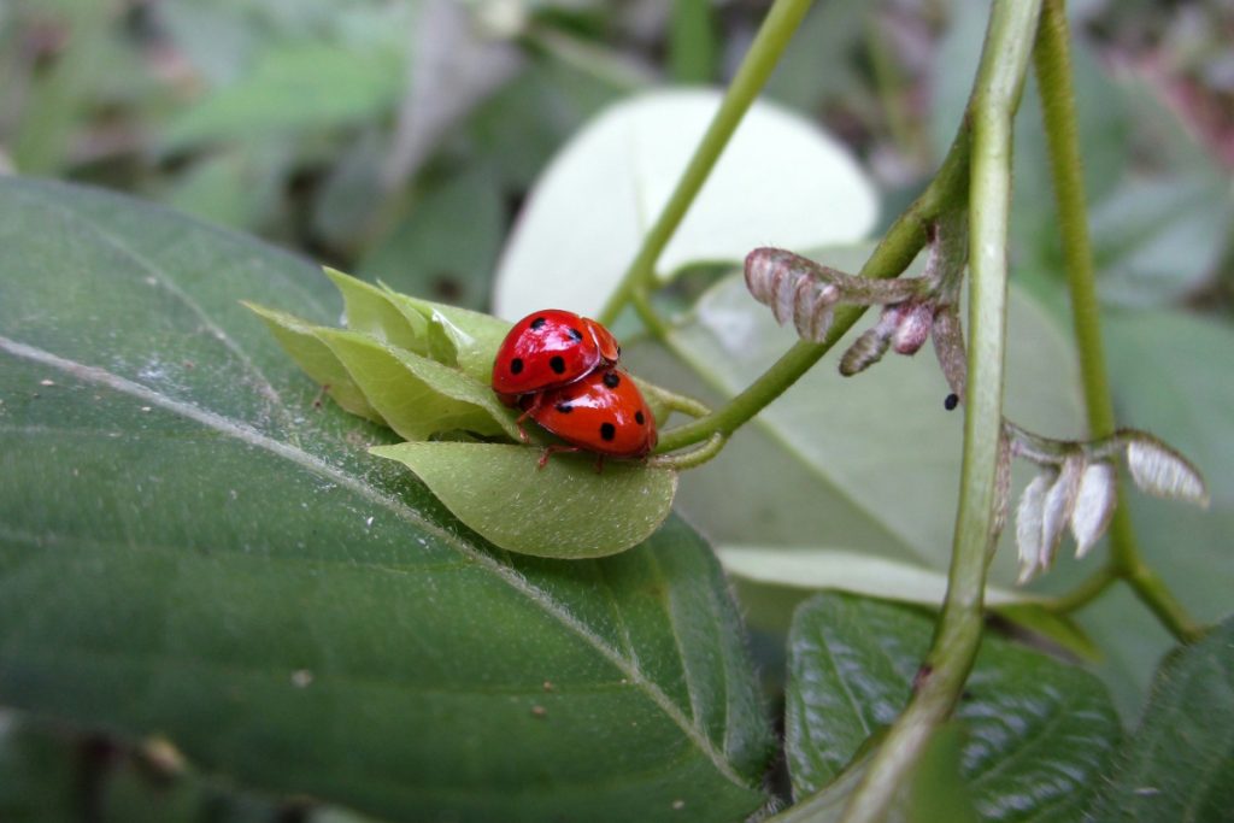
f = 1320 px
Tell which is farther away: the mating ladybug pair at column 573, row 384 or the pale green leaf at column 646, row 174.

As for the mating ladybug pair at column 573, row 384 and the pale green leaf at column 646, row 174, the farther away is the pale green leaf.

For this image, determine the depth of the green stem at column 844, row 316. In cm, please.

In camera coordinates, the green stem at column 844, row 316 has a depth of 6.2 centimetres.

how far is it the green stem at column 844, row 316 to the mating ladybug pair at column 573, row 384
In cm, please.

The distance from the green stem at column 844, row 316 to the mating ladybug pair at column 573, row 384 is 1.5 centimetres.

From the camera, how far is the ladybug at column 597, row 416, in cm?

The distance from the camera to the ladybug at column 597, row 416 is 6.6 centimetres.

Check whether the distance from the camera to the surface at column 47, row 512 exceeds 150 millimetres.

nope

